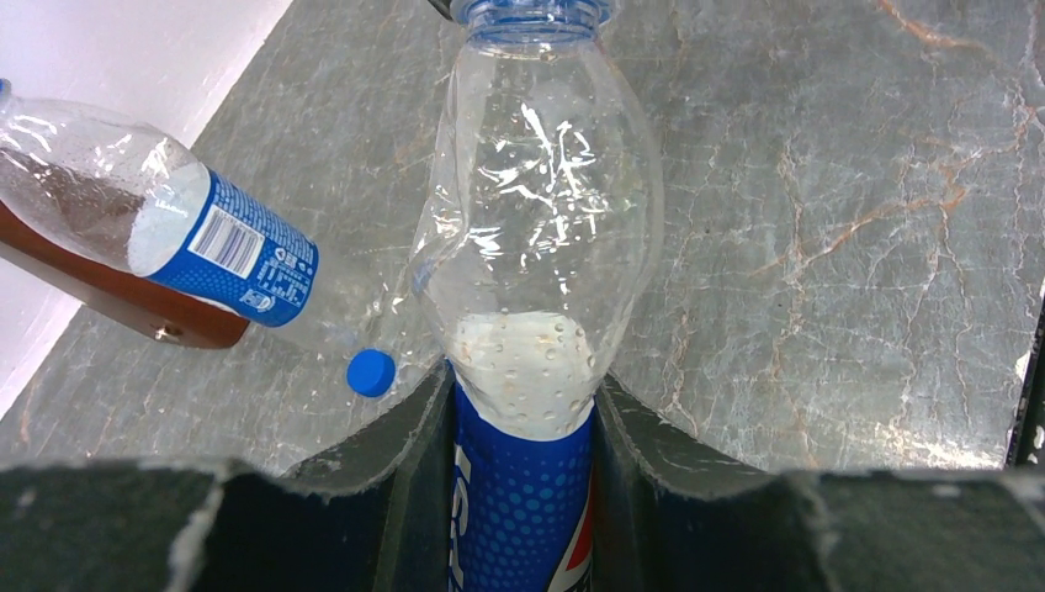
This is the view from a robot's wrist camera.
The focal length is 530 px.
Pulled directly away from the camera, would the bottle at 106,185 lead the way ahead of the blue cap at 371,366?
A. yes B. no
-> B. no
If you were aiming the camera, would you swing it right or left to put the blue label at 244,262 dead centre?
A. right B. left
-> B. left
Reading the photo as a north-up map, which of the blue cap at 371,366 or the bottle at 106,185 would you reach first when walking in from its southern edge?
A. the blue cap B. the bottle
-> A. the blue cap
If the robot must leave behind whichever item appears nearer the bottom of the photo, which of the bottle at 106,185 or the blue cap at 371,366 does it take?
A. the bottle B. the blue cap
-> A. the bottle
If this image were rotated a full 360 degrees, on which side of the bottle at 106,185 would the blue cap at 371,366 be, right or left?
A. left B. right
-> B. right
If I push the bottle at 106,185 from its left side, will it move away from the centre or toward the centre of the photo?
A. toward the centre B. away from the centre
-> A. toward the centre
